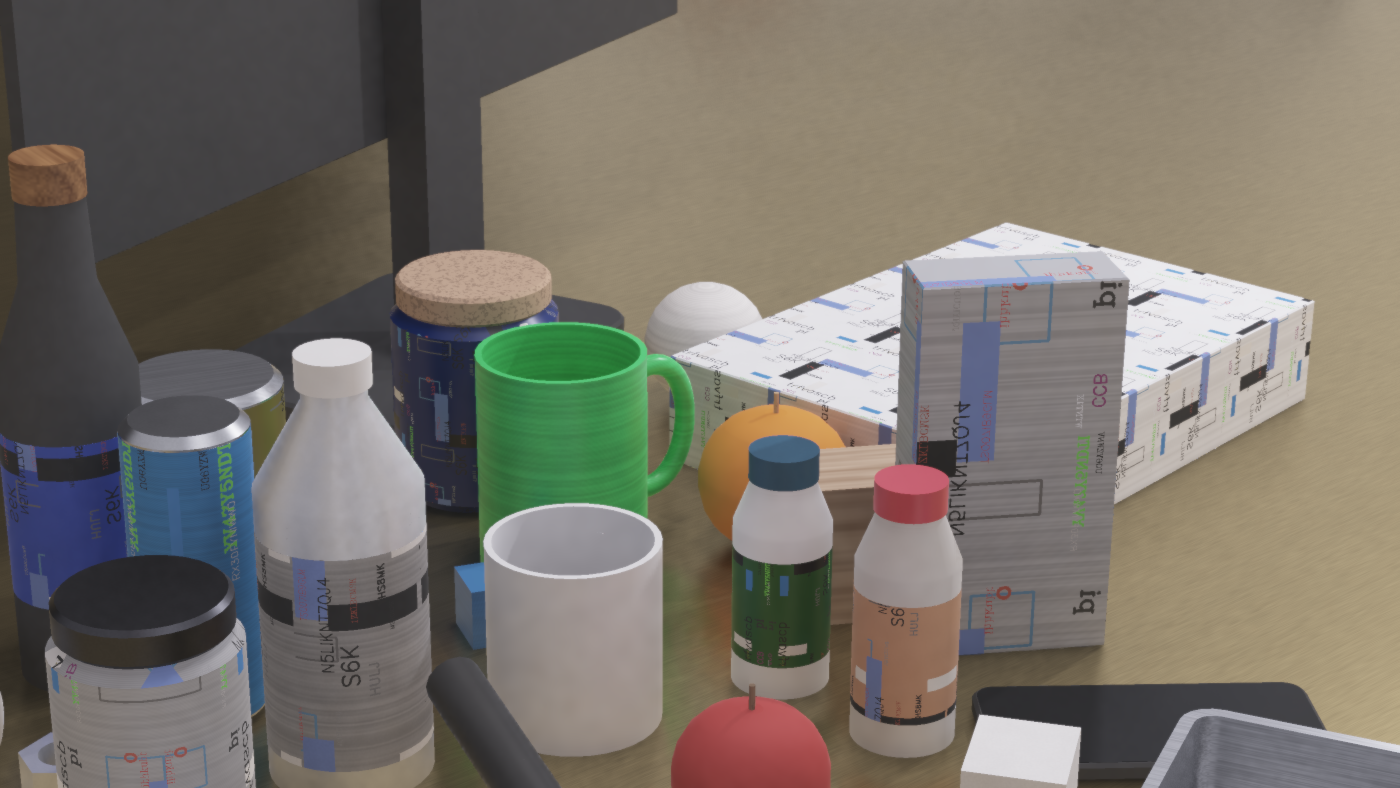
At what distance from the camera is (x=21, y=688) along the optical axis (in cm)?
112.1

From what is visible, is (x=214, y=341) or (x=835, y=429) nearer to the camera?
(x=835, y=429)

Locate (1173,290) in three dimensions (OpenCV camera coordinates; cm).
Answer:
(26.0, -5.7, 143.1)

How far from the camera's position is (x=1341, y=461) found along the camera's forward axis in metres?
1.36

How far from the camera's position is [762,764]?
38.23 inches

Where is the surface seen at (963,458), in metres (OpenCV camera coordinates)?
(0.113, 0.028, 1.117)

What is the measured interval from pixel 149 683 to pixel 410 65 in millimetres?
564

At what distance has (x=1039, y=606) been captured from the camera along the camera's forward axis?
1150 millimetres

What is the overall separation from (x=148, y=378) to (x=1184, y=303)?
56.8cm

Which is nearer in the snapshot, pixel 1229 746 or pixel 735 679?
pixel 1229 746

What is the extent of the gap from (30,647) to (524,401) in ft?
0.79

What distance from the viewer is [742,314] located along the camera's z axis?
1398mm

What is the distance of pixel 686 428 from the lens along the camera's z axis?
4.136 ft

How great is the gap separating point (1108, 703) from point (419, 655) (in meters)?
0.29

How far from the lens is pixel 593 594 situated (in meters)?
1.04

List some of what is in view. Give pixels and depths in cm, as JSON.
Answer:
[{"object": "bottle", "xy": [906, 618], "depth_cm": 104.6}, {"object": "box", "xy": [1019, 434], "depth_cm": 111.7}]

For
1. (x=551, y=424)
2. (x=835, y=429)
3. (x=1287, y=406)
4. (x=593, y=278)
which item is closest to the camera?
(x=551, y=424)

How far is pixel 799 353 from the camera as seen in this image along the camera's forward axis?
1.34m
